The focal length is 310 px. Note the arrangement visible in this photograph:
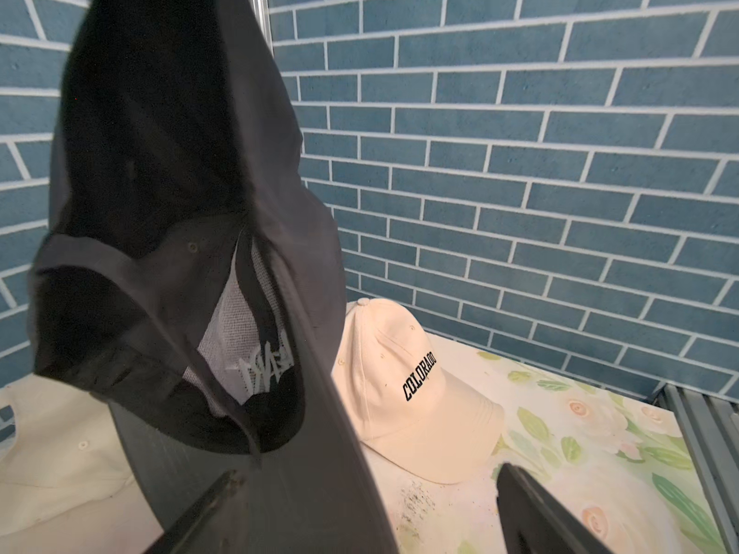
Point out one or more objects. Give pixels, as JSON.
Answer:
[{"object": "cap", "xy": [167, 214]}]

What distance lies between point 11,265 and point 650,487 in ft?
2.48

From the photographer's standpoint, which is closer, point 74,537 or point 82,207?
point 82,207

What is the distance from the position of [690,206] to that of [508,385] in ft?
1.00

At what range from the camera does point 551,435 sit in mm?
378

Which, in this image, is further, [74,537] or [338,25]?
[338,25]

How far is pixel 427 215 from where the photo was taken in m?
0.54

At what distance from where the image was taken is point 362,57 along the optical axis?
0.51m

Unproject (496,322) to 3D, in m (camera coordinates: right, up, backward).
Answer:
(0.230, -0.080, -0.553)

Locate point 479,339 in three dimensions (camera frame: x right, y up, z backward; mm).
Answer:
(209, -114, -583)

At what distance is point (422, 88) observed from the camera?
0.48m

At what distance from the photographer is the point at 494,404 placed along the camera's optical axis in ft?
1.31

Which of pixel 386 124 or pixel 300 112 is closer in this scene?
pixel 386 124

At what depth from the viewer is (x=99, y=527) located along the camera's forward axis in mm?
277

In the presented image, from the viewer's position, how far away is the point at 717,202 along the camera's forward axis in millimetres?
367

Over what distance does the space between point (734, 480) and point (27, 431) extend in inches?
28.01

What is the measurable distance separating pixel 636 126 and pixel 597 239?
5.21 inches

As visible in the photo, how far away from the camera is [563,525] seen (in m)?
0.06
